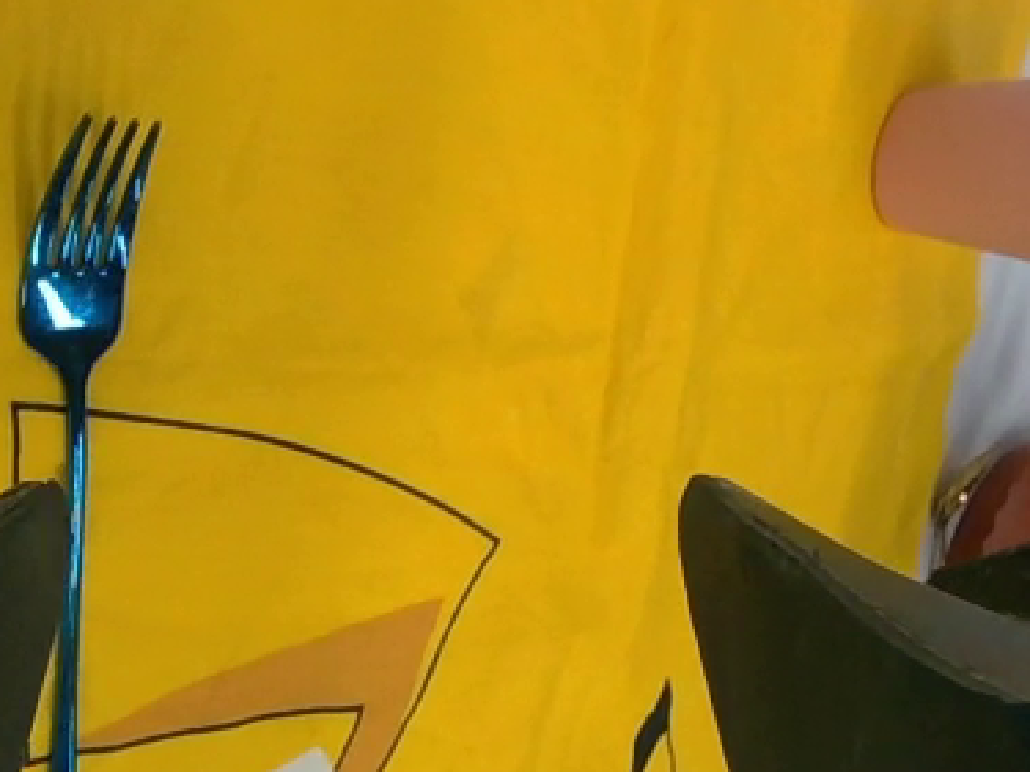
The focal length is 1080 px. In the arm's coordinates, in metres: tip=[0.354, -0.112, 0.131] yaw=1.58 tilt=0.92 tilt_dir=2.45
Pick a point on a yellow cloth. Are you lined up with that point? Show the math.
Yellow cloth: at (523, 39)
Spot straight below the gripper: (45, 375)
Error right in the picture ≈ 0.144 m
Error up in the picture ≈ 0.076 m
Picture right, in the arm's axes = (cos(yaw), sin(yaw)) = (cos(1.58), sin(1.58)) = (-0.009, 1.000)
Picture up, in the arm's axes = (-sin(yaw), cos(yaw)) = (-1.000, -0.009)
Move = error right × picture right + error up × picture up = 0.144 × (-0.009, 1.000) + 0.076 × (-1.000, -0.009) = (-0.077, 0.143) m
Target = tip + move = (0.354, -0.112) + (-0.077, 0.143) = (0.277, 0.031) m
Length of the move = √((-0.077)² + 0.143²) = 0.162 m
Lined up (within 0.02 m)? 0.162 ≥ 0.02, so no
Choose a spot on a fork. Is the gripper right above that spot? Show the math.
Fork: at (78, 251)
Spot straight below the gripper: (45, 375)
Error right in the picture ≈ 0.007 m
Error up in the picture ≈ 0.027 m
Picture right, in the arm's axes = (cos(yaw), sin(yaw)) = (cos(1.58), sin(1.58)) = (-0.009, 1.000)
Picture up, in the arm's axes = (-sin(yaw), cos(yaw)) = (-1.000, -0.009)
Move = error right × picture right + error up × picture up = 0.007 × (-0.009, 1.000) + 0.027 × (-1.000, -0.009) = (-0.027, 0.007) m
Target = tip + move = (0.354, -0.112) + (-0.027, 0.007) = (0.327, -0.105) m
Length of the move = √((-0.027)² + 0.007²) = 0.028 m
Lined up (within 0.02 m)? 0.028 ≥ 0.02, so no
